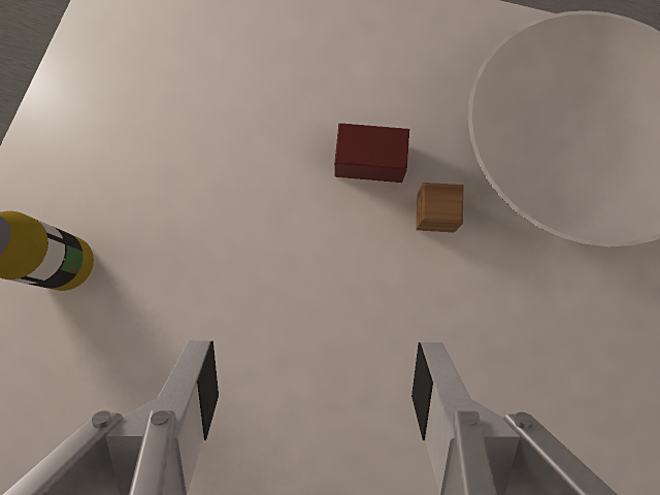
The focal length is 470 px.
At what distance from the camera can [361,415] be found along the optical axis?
1.075 feet

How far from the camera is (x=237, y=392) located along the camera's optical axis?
333 mm

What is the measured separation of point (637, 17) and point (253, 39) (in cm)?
134.7

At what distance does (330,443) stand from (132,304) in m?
0.177

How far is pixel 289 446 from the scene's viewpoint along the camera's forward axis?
0.324m

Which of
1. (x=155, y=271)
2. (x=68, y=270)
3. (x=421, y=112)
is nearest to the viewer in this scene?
(x=68, y=270)

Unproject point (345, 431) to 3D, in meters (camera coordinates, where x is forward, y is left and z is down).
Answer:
(0.325, -0.011, 0.129)

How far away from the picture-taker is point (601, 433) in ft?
1.055

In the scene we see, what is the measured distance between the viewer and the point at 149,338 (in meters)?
0.342

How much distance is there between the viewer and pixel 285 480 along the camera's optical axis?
32.0cm

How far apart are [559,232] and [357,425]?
0.625 ft

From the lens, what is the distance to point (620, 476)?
316mm

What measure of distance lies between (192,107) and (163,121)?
0.085ft

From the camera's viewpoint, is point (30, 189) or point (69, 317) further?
point (30, 189)

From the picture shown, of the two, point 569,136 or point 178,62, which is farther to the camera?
point 178,62

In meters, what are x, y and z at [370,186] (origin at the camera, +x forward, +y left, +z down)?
(0.364, -0.032, -0.048)

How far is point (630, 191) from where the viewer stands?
351 millimetres
